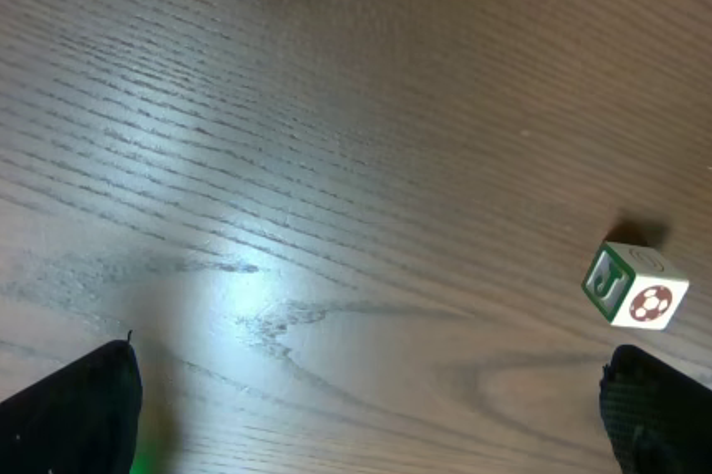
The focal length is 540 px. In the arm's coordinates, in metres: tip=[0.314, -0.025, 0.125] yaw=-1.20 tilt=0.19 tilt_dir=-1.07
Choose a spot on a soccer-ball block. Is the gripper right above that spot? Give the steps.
Soccer-ball block: pixel (636, 285)
Going straight down, the gripper lands at: (306, 127)
Error right in the image ≈ 0.141 m
Error up in the image ≈ -0.072 m
Image right, in the arm's axes = (cos(yaw), sin(yaw)) = (cos(-1.20), sin(-1.20)) = (0.362, -0.932)
Image up, in the arm's axes = (-sin(yaw), cos(yaw)) = (0.932, 0.362)
Move = error right · image right + error up · image up = 0.141 · (0.362, -0.932) + (-0.072) · (0.932, 0.362) = (-0.016, -0.157) m
Target = tip + move = (0.314, -0.025) + (-0.016, -0.157) = (0.298, -0.182) m
Length of the move = √((-0.016)² + (-0.157)²) = 0.158 m
Lined up (within 0.02 m)? 0.158 ≥ 0.02, so no
